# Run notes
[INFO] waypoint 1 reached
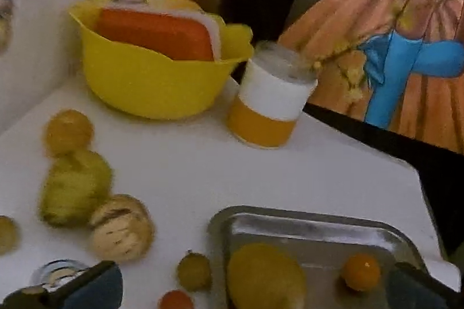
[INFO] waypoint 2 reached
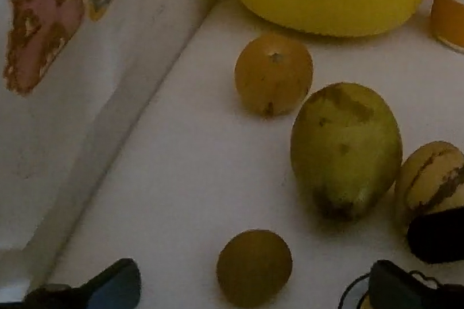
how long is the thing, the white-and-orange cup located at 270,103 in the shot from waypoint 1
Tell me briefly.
11.9cm or so.
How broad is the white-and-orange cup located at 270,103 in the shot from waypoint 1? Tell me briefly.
About 7.8cm.
